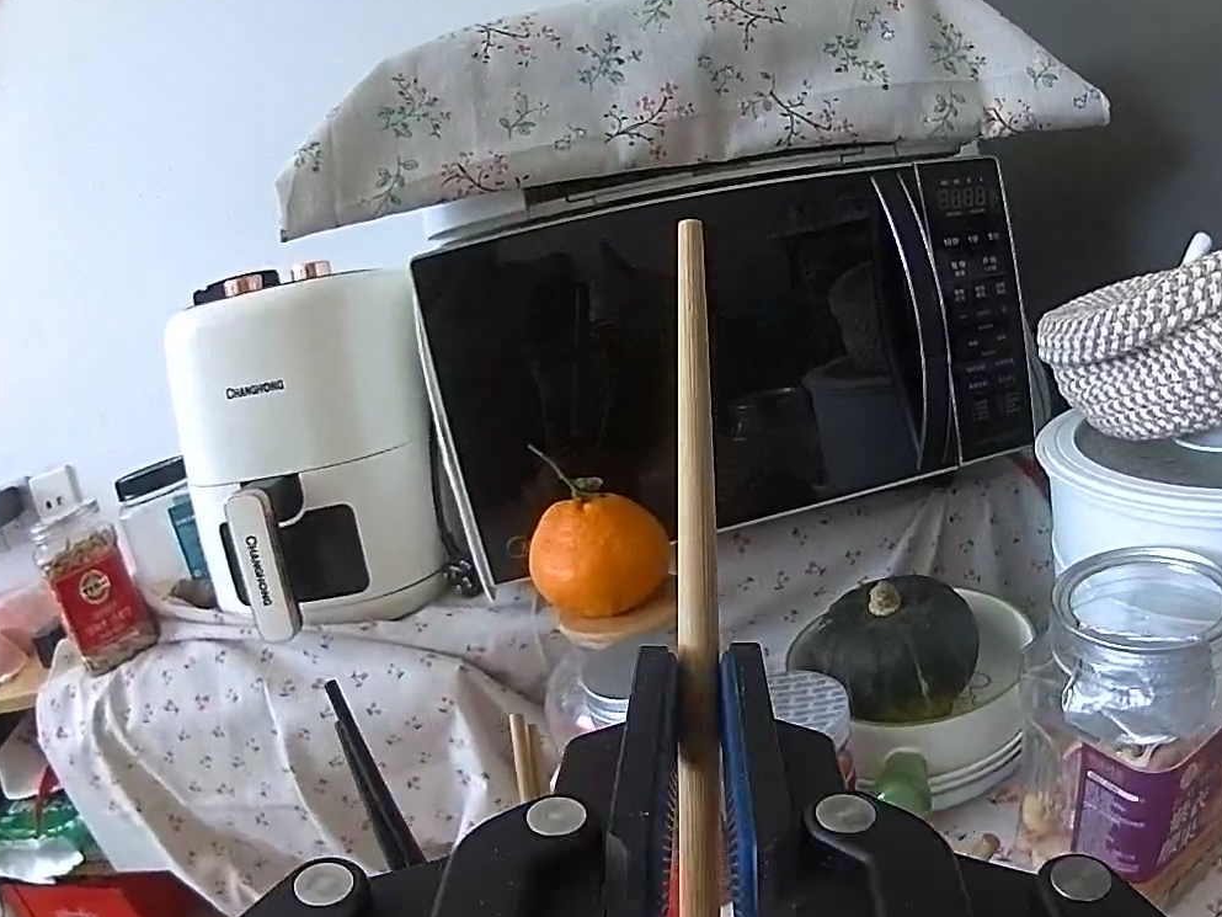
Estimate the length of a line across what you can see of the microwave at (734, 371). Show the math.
Real size ≈ 24.7 cm
Edge pixels: (688, 186), (771, 517)
Size in the image = √((771 − 688)² + (517 − 186)²) = 341 px
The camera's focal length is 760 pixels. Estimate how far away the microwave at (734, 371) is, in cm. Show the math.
Depth = focal length × real size / size in the image = 760 × 24.7 / 341 = 55.0 cm
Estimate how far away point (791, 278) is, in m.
0.519
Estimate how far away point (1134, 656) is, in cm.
24.9
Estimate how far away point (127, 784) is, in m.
0.485
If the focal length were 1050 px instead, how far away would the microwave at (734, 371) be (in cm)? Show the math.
Depth = focal length × real size / size in the image = 1050 × 24.7 / 341 = 76.1 cm
